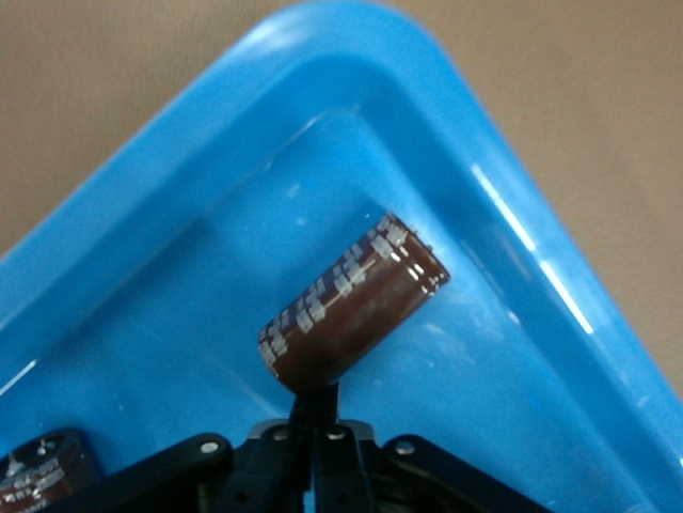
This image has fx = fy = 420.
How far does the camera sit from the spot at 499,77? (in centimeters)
About 13.5 centimeters.

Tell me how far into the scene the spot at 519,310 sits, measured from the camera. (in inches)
Estimated at 5.8 inches.

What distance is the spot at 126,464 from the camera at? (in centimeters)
Roughly 15.9 centimeters from the viewpoint.

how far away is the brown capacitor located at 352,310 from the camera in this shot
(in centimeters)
11.9 centimeters or so.

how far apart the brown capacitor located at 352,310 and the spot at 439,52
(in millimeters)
That's roughly 72 millimeters.

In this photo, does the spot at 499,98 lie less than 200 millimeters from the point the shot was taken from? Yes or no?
yes

